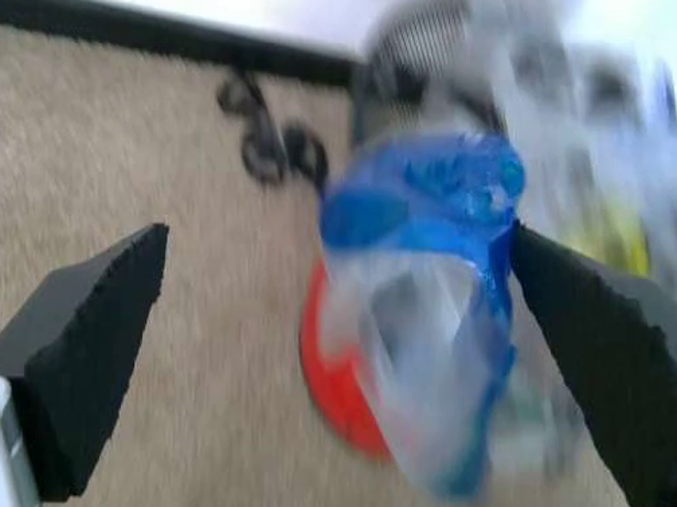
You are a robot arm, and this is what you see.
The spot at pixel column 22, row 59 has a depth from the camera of 471 mm.
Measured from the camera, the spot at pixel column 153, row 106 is 505 mm away.
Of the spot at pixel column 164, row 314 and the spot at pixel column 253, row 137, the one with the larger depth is the spot at pixel column 253, row 137.
